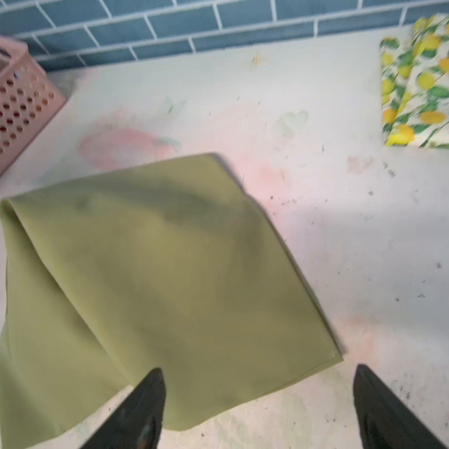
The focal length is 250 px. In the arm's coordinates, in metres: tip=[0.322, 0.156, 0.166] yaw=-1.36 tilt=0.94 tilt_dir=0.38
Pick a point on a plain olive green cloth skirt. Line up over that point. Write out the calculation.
Plain olive green cloth skirt: at (185, 276)
Going straight down, the gripper lands at: (289, 371)
Offset right in the picture ≈ -0.087 m
Offset up in the picture ≈ 0.074 m
Picture right, in the arm's axes = (cos(yaw), sin(yaw)) = (cos(-1.36), sin(-1.36)) = (0.209, -0.978)
Picture up, in the arm's axes = (-sin(yaw), cos(yaw)) = (0.978, 0.209)
Move = offset right * picture right + offset up * picture up = -0.087 * (0.209, -0.978) + 0.074 * (0.978, 0.209) = (0.054, 0.101) m
New position = tip + move = (0.322, 0.156) + (0.054, 0.101) = (0.376, 0.257) m
Distance to move = sqrt(0.054^2 + 0.101^2) = 0.115 m
Lined up to begin with (within 0.02 m)? 0.115 >= 0.02, so no
